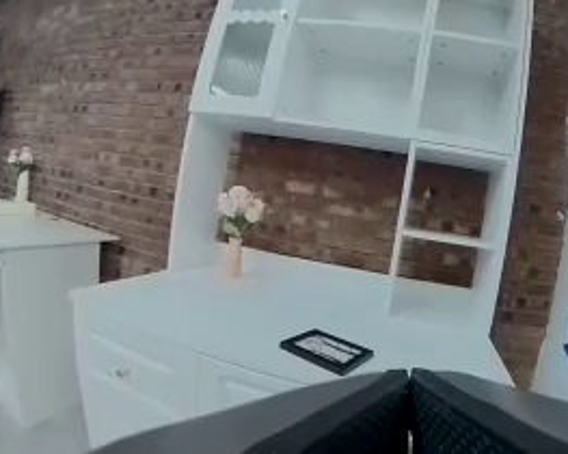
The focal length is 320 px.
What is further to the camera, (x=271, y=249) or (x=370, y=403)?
(x=271, y=249)

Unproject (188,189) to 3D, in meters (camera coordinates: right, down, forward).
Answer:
(-0.315, -0.121, 1.125)

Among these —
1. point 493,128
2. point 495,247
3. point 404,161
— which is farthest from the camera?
point 404,161

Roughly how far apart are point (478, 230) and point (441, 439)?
111.6 centimetres

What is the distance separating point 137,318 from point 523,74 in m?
1.13

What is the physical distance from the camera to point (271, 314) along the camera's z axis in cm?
84.5

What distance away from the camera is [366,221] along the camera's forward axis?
3.818ft

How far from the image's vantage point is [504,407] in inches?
2.78

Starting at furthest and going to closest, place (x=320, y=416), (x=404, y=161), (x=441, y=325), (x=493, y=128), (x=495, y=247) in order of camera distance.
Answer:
(x=404, y=161) → (x=493, y=128) → (x=441, y=325) → (x=495, y=247) → (x=320, y=416)

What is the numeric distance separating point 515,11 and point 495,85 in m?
0.26

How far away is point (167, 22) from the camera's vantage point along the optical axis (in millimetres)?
1525

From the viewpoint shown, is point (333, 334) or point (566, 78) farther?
point (566, 78)

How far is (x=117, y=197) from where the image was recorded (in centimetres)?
164.4

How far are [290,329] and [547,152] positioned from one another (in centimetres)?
104.6

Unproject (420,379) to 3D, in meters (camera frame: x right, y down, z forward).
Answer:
(0.042, 0.052, 0.098)

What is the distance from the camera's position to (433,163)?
41.57 inches

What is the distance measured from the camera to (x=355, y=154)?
1169 mm

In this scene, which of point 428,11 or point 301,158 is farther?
point 301,158

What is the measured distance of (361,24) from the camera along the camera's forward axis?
0.84 metres

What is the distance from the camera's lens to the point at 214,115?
1.05m

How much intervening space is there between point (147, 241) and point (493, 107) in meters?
1.55

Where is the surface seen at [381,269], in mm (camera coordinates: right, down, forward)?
(343, 157, 1149)

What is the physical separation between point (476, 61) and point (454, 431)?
1.08m
